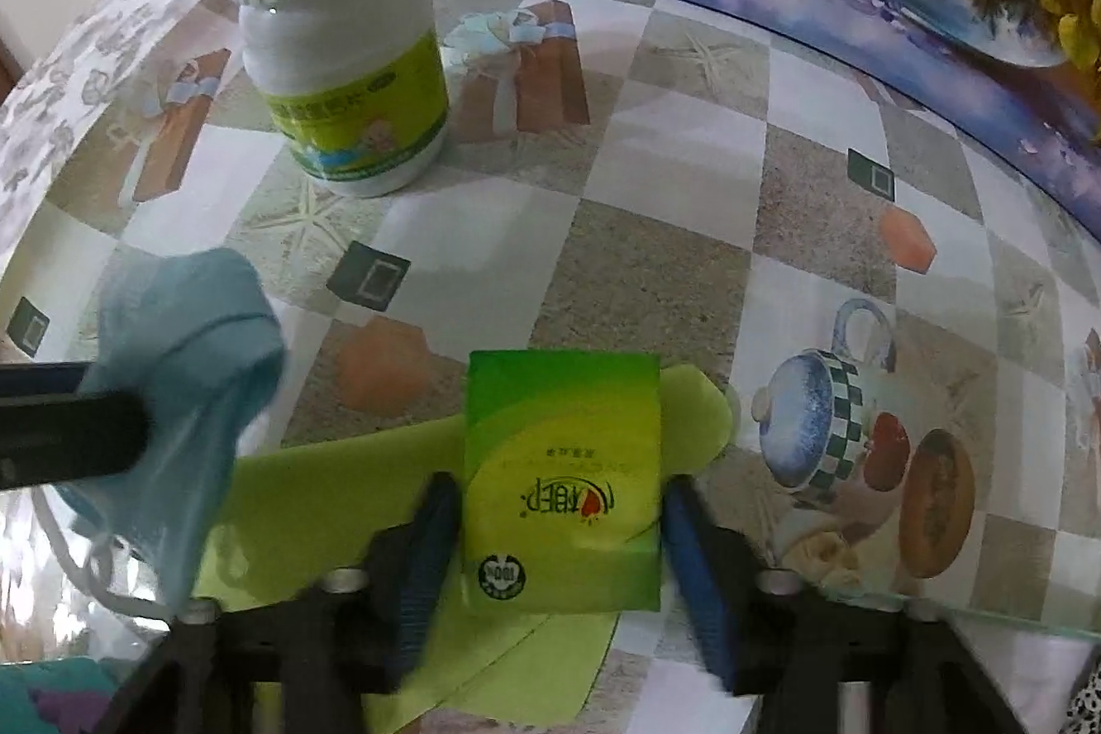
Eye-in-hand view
Determine the physical width of the green tissue pack. 4.4 cm
In three-dimensional space, how far apart are the green tissue pack at (562, 440) and the white-capped bottle at (341, 53)? 11.2 cm
